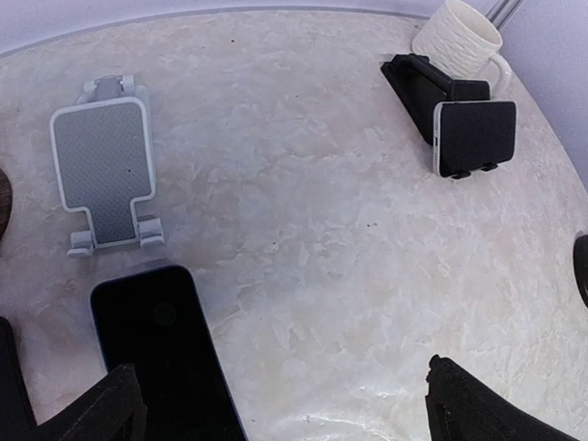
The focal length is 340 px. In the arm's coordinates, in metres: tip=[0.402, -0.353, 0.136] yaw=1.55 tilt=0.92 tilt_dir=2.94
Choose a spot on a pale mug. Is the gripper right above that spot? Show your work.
Pale mug: pixel (460, 41)
Spot straight below the gripper: (239, 375)
Error right in the image ≈ 0.229 m
Error up in the image ≈ 0.324 m
Image right, in the arm's axes = (cos(yaw), sin(yaw)) = (cos(1.55), sin(1.55)) = (0.021, 1.000)
Image up, in the arm's axes = (-sin(yaw), cos(yaw)) = (-1.000, 0.021)
Move = error right · image right + error up · image up = 0.229 · (0.021, 1.000) + 0.324 · (-1.000, 0.021) = (-0.319, 0.236) m
Goal = tip + move = (0.402, -0.353) + (-0.319, 0.236) = (0.083, -0.117) m
Length of the move = √((-0.319)² + 0.236²) = 0.397 m
Lined up (within 0.02 m)? 0.397 ≥ 0.02, so no
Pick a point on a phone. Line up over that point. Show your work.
Phone: pixel (473, 130)
Spot straight below the gripper: (239, 375)
Error right in the image ≈ 0.213 m
Error up in the image ≈ 0.201 m
Image right, in the arm's axes = (cos(yaw), sin(yaw)) = (cos(1.55), sin(1.55)) = (0.021, 1.000)
Image up, in the arm's axes = (-sin(yaw), cos(yaw)) = (-1.000, 0.021)
Move = error right · image right + error up · image up = 0.213 · (0.021, 1.000) + 0.201 · (-1.000, 0.021) = (-0.197, 0.217) m
Goal = tip + move = (0.402, -0.353) + (-0.197, 0.217) = (0.205, -0.136) m
Length of the move = √((-0.197)² + 0.217²) = 0.293 m
Already lined up (within 0.02 m)? 0.293 ≥ 0.02, so no
